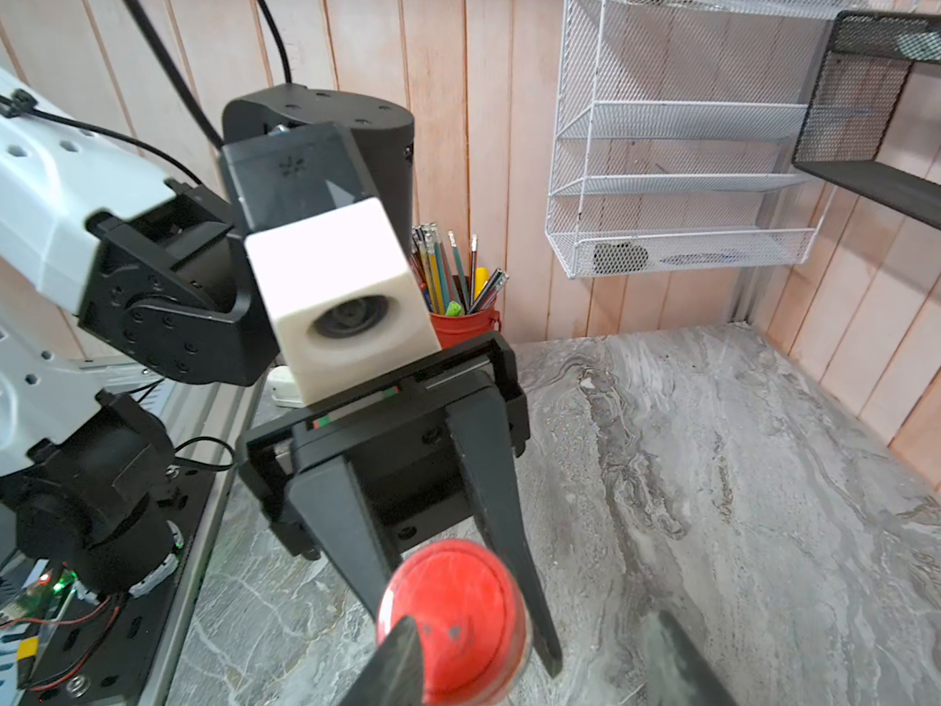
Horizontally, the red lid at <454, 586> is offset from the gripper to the left.
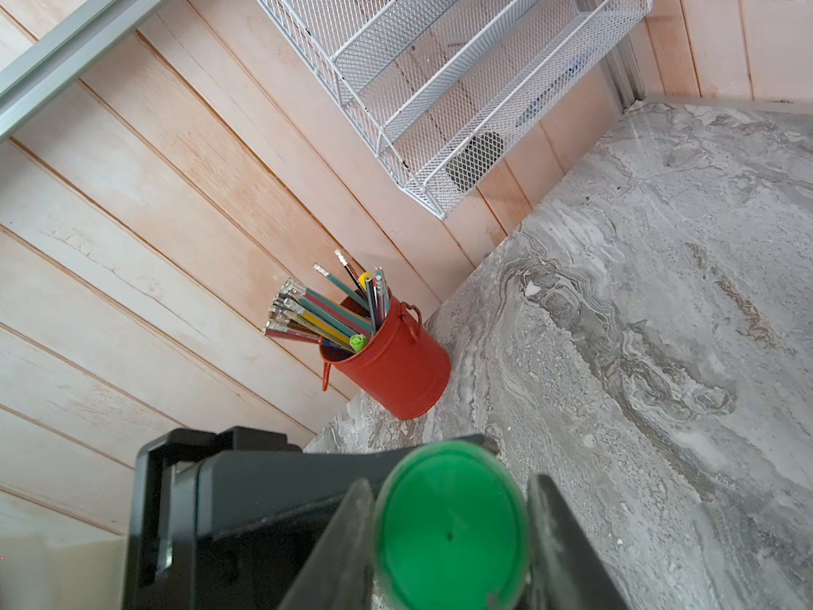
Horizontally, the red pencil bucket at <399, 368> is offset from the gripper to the left.
